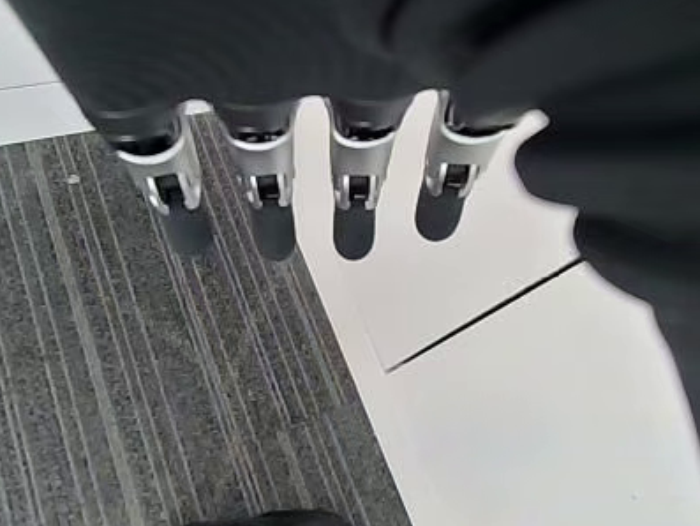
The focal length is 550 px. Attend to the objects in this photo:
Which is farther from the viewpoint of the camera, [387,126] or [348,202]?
[348,202]

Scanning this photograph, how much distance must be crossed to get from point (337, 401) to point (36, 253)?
0.356m

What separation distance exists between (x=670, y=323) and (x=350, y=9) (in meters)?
0.050

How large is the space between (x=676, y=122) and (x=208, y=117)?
69.9 centimetres

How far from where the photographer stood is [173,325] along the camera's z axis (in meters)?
0.590

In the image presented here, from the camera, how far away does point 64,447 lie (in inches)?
20.42

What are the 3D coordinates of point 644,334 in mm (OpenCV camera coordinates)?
(150, 37, 281)

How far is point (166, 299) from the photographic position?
1.965 ft

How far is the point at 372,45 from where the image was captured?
6.7cm

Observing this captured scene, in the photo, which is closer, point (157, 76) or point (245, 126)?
point (157, 76)

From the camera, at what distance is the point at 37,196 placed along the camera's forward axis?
1.981 feet

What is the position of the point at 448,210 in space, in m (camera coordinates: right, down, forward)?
(0.029, -0.014, 0.158)

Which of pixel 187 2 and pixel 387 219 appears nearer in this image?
pixel 187 2

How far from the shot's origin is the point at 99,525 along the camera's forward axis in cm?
50.3

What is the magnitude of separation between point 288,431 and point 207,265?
20.5cm

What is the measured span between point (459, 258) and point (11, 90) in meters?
0.502

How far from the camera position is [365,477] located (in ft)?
1.919

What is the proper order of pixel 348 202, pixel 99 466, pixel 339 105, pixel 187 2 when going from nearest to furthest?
pixel 187 2
pixel 339 105
pixel 348 202
pixel 99 466

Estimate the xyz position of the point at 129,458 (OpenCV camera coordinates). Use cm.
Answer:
(-21.2, 18.9, 53.0)

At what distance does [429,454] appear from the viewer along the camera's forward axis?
543 millimetres

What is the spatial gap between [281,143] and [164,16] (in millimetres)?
84

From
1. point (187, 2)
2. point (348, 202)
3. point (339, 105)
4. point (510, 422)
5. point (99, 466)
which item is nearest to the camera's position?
point (187, 2)

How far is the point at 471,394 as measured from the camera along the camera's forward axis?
45.8 cm
